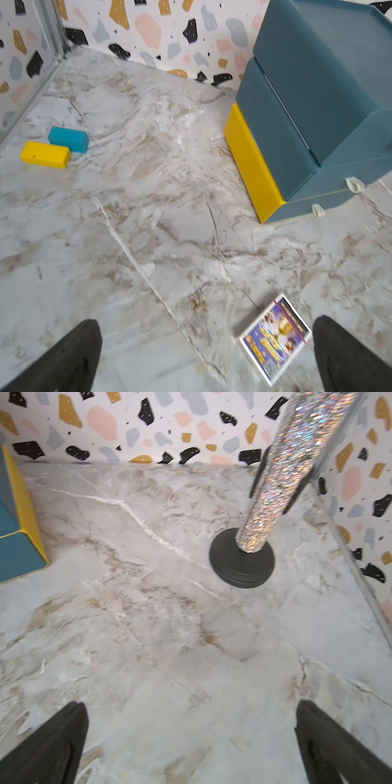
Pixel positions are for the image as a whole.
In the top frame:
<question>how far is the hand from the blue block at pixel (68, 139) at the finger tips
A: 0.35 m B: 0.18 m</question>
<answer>A: 0.35 m</answer>
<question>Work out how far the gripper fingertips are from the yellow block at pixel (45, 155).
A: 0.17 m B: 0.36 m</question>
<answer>B: 0.36 m</answer>
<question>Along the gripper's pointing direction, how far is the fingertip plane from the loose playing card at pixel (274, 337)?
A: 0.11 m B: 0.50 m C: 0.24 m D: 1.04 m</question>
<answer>A: 0.11 m</answer>
